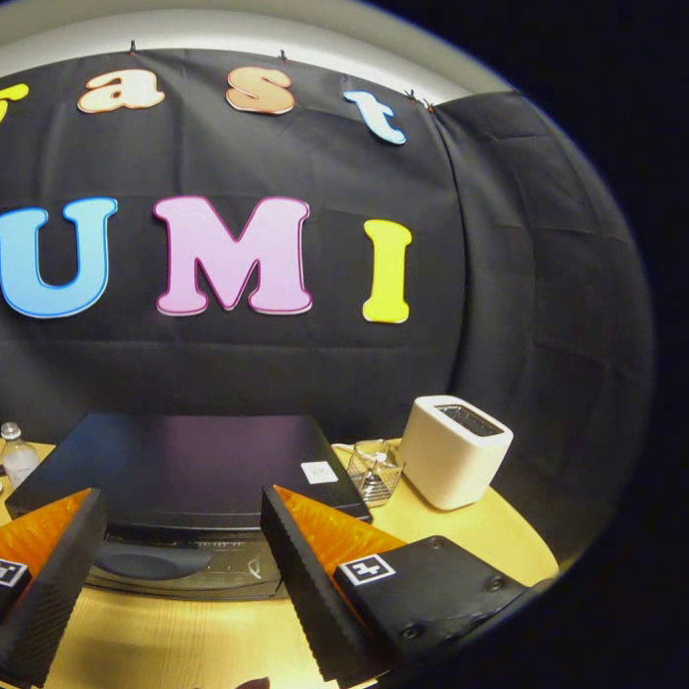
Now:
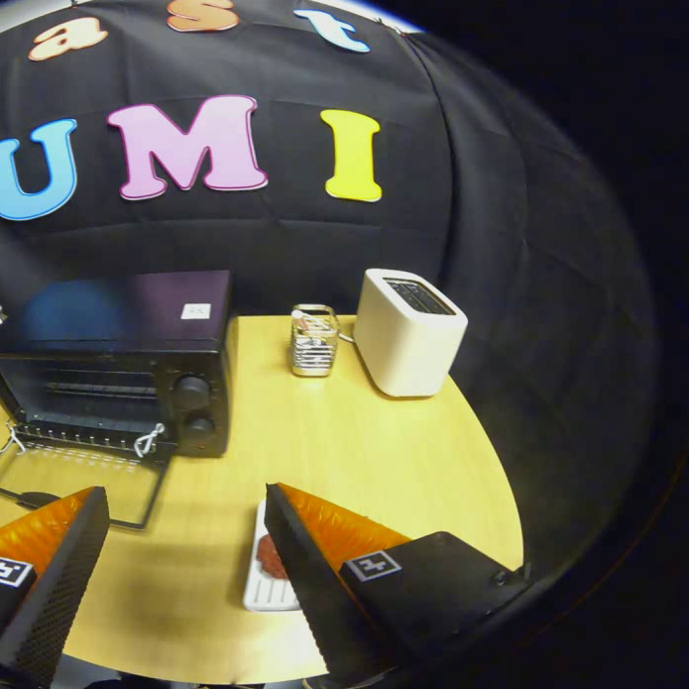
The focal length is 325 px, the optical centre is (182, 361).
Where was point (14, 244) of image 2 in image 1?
[22, 344]
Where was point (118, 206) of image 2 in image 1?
[150, 320]
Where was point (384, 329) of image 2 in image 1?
[441, 453]
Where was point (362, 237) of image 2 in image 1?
[388, 361]
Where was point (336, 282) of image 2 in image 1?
[364, 409]
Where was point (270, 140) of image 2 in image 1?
[317, 255]
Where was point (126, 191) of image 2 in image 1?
[163, 304]
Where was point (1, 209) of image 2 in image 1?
[13, 298]
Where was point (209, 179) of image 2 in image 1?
[254, 299]
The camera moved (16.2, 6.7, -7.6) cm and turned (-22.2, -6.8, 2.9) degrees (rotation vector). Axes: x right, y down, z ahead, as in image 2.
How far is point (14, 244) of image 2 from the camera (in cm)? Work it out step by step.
Match in image 1: (22, 344)
Lens distortion: too large to triangulate
Depth by eye ≈ 79.9 cm
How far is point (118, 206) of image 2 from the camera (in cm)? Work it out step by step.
Match in image 1: (150, 320)
Lens distortion: too large to triangulate
Depth by eye ≈ 72.2 cm
